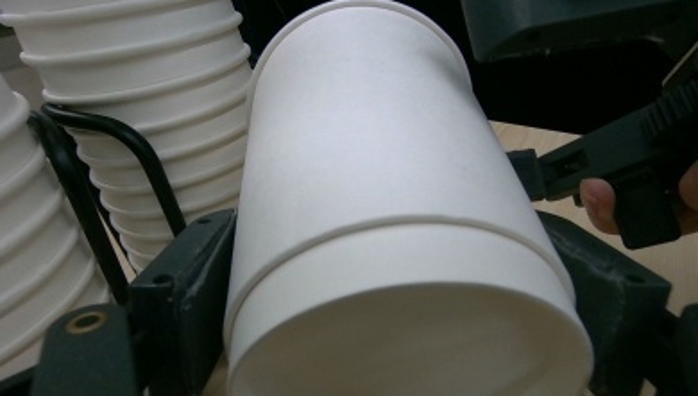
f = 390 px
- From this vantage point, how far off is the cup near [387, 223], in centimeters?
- Looks like 5.7cm.
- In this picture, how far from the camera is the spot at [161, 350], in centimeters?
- Somewhere near 6.8cm.
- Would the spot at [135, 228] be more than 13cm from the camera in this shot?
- yep
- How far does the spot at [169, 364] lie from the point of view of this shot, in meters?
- Close to 0.068m.
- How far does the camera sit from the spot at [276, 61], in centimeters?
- Its depth is about 10.8cm.
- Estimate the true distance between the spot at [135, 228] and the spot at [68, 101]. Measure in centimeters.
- Straight line: 5.9cm.
